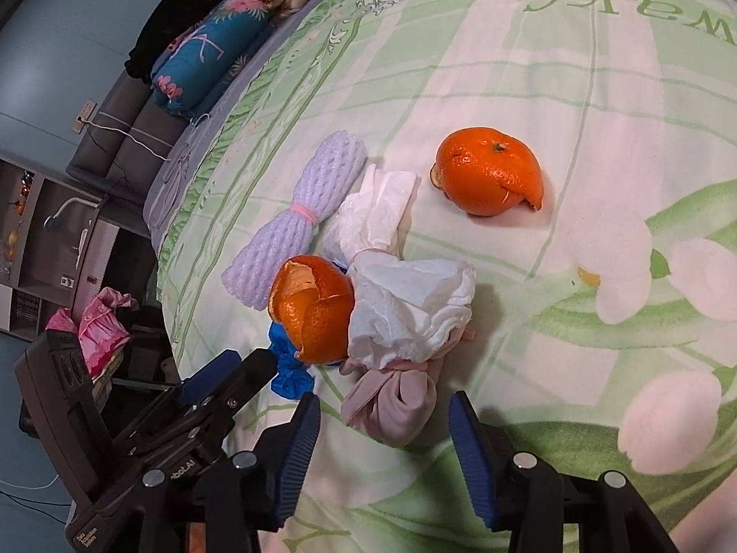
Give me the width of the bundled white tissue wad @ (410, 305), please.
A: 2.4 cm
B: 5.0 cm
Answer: B
